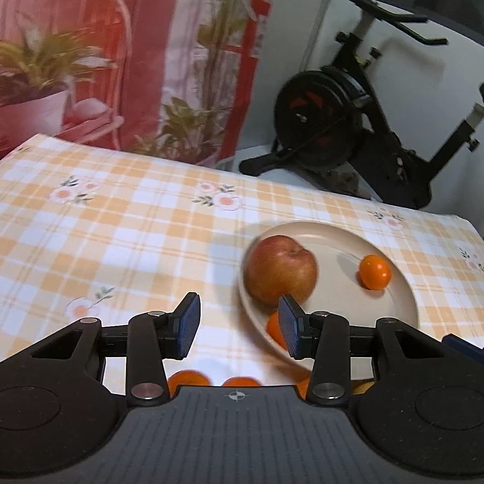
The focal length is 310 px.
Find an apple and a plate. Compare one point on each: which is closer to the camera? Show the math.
Apple: pixel (279, 267), depth ~ 25.2 cm
Plate: pixel (338, 250), depth ~ 35.7 cm
Compare the depths: 25.2 < 35.7
Closer: apple
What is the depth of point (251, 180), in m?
0.463
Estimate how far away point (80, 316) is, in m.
0.234
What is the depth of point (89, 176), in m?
0.385
